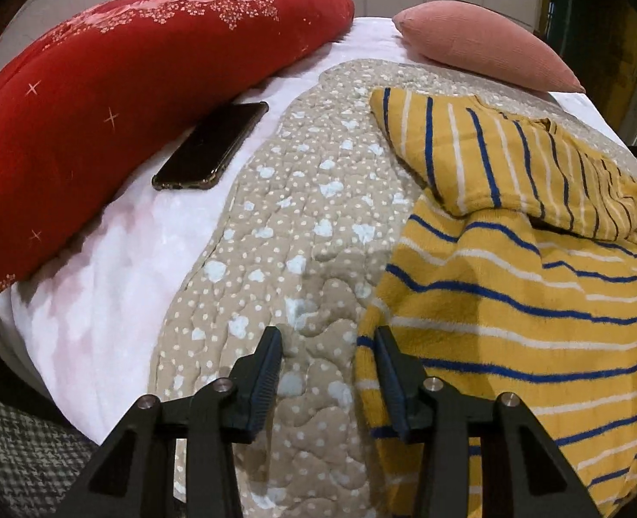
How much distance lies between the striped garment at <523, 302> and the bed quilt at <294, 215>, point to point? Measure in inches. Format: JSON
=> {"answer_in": 5.9}
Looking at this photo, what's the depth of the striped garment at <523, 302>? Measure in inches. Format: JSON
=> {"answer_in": 4.5}
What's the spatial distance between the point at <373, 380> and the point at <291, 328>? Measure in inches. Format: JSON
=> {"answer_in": 1.9}
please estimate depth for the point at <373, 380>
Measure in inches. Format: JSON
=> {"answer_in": 3.9}
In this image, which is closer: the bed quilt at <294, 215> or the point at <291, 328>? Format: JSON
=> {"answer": "point at <291, 328>"}
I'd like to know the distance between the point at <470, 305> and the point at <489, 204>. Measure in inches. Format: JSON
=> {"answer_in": 2.6}
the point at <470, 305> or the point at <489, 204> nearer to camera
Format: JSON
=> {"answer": "point at <470, 305>"}
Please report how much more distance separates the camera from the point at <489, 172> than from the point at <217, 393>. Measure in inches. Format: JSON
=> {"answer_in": 2.8}
